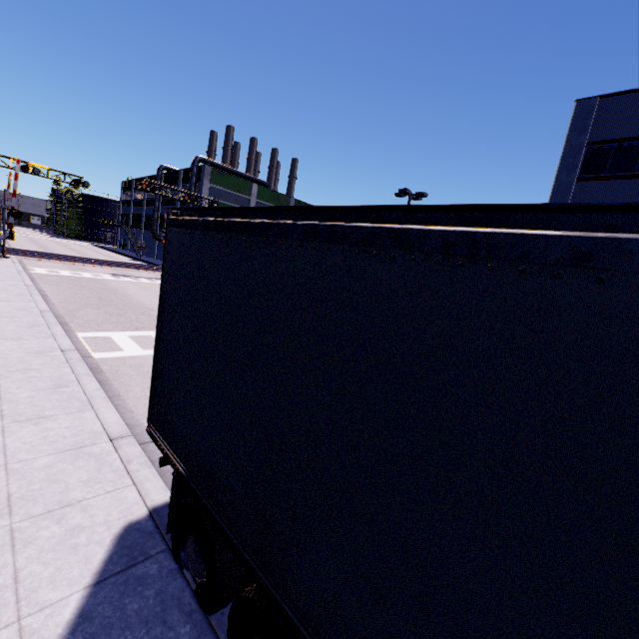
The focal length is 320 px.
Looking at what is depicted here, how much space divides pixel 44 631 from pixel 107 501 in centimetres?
150

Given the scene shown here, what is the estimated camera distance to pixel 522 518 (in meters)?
1.28

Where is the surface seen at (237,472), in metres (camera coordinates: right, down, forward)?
(-0.70, 1.30, 2.71)

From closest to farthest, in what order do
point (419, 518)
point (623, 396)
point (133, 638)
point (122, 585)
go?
point (623, 396)
point (419, 518)
point (133, 638)
point (122, 585)

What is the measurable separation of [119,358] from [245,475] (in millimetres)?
8826

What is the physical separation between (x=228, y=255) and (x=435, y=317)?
6.47 ft

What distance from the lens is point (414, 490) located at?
160 centimetres

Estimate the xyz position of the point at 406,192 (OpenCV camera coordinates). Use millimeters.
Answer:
(6242, -9096, 22828)

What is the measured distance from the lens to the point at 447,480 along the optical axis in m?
1.49

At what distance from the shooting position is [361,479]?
182 cm

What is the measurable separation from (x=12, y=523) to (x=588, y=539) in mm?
5305

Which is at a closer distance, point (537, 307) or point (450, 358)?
point (537, 307)

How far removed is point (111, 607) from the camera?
2979mm

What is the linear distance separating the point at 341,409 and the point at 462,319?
2.92 feet

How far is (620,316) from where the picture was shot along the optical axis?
1088 millimetres

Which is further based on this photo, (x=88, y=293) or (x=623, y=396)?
(x=88, y=293)

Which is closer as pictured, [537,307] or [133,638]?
[537,307]

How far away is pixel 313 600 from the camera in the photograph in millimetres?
2078

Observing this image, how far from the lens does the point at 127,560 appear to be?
343cm

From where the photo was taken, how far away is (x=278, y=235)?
7.66ft

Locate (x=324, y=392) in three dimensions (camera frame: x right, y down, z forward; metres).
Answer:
(0.03, 0.46, 2.02)

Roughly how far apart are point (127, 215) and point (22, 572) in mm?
81540

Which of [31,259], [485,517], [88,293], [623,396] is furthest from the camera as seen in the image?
[31,259]
